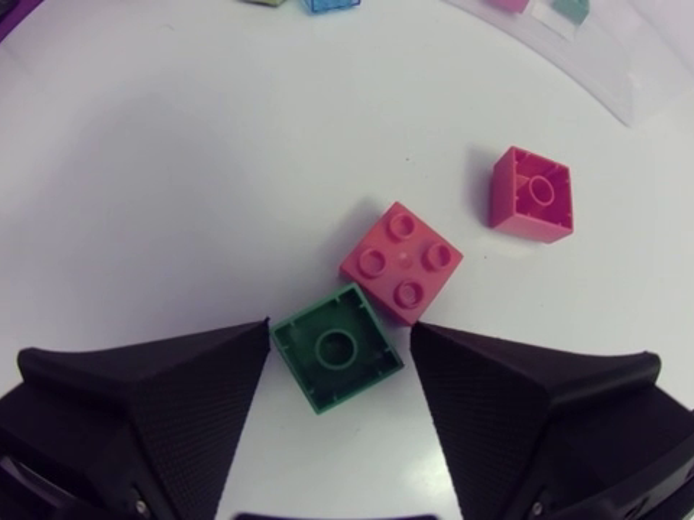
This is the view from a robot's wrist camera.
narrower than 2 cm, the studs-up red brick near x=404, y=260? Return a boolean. False
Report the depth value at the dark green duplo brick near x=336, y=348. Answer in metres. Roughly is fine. 0.10 m.
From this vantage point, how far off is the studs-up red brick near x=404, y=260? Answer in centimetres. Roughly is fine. 11 cm.
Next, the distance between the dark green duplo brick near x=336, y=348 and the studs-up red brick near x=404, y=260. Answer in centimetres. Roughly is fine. 4 cm.
